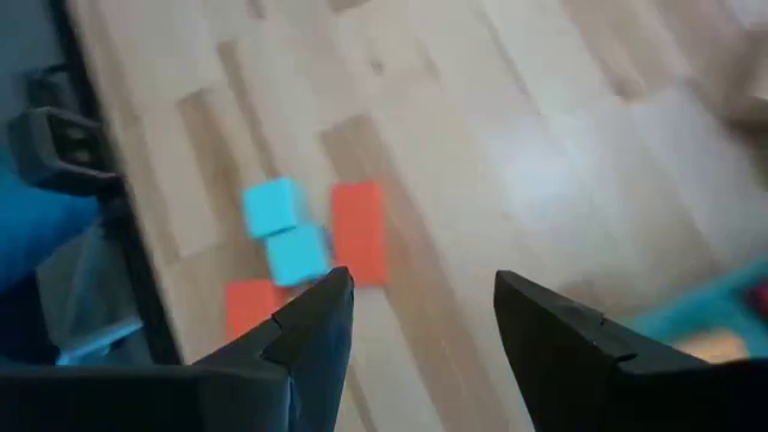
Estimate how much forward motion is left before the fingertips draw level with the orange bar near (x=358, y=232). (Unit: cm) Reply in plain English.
The axial distance from the jaws to the orange bar near (x=358, y=232) is 12 centimeters.

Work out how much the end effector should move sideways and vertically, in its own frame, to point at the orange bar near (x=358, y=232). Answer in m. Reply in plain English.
The alignment correction needed for the orange bar near (x=358, y=232) in the gripper's own frame is 0.03 meters left and 0.03 meters down.

